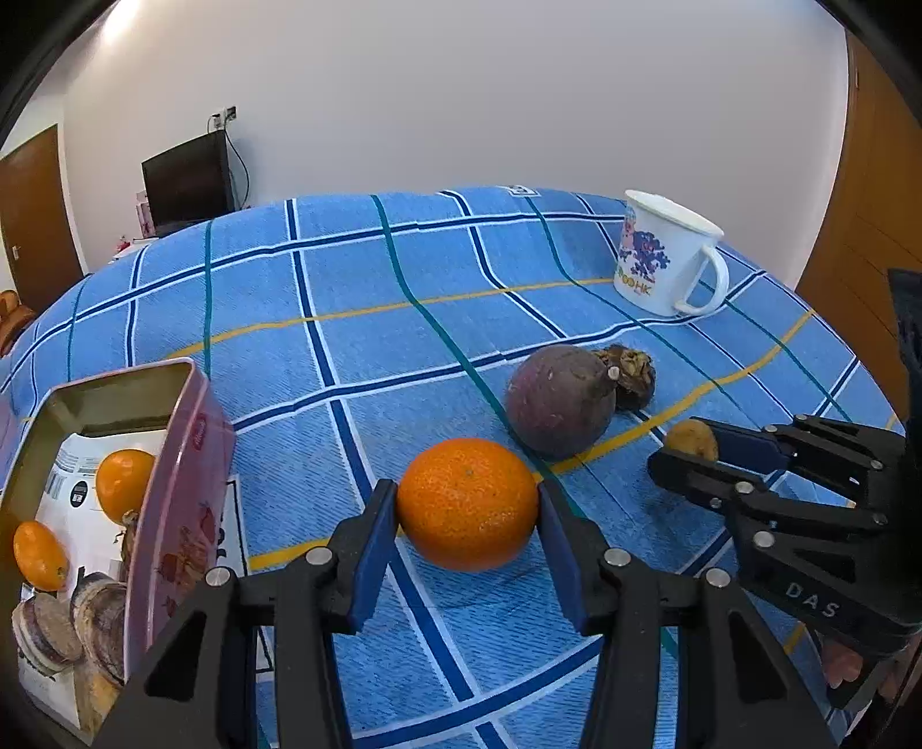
the round orange fruit at pixel (465, 495), width
Measure in centimetres. A rough figure will do. 4 centimeters
From the camera's point of view, which is nearer: the round orange fruit at pixel (465, 495) or the blue checked cloth? the round orange fruit
Report the point-to-point distance between the round orange fruit at pixel (465, 495) and the blue checked cloth at pixel (337, 393). Measure in centimetres. A rough figure will do. 11 centimeters
